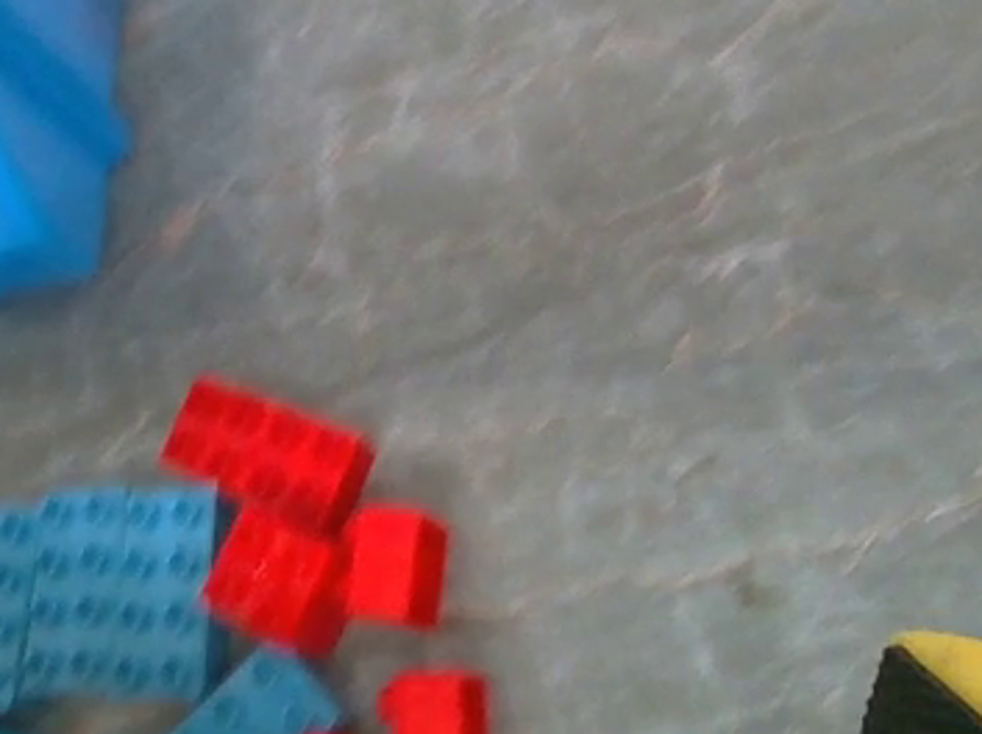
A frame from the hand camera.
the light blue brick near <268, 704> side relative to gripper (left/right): Left.
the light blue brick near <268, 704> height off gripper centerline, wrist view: 17.9 cm down.
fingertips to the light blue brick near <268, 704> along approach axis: 16.0 cm.
